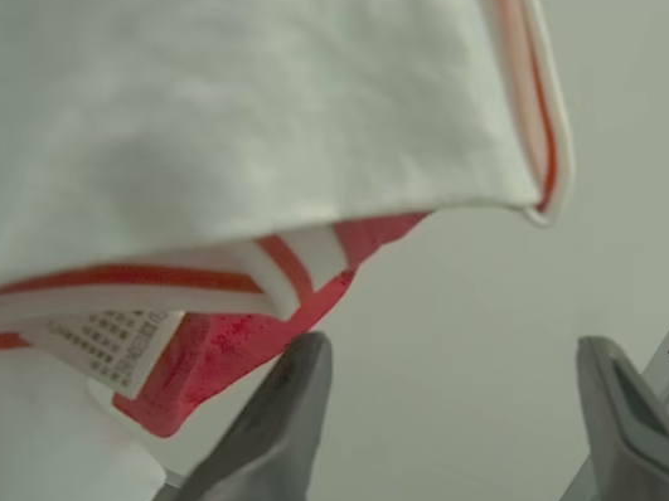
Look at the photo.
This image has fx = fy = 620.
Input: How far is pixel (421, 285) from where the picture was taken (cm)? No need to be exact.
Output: 65cm
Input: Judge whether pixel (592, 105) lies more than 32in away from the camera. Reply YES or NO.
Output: NO
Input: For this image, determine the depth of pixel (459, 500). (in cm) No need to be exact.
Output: 69cm
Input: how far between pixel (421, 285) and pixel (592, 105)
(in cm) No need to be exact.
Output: 24cm
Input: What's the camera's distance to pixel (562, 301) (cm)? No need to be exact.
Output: 62cm
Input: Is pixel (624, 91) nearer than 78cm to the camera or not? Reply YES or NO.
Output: YES
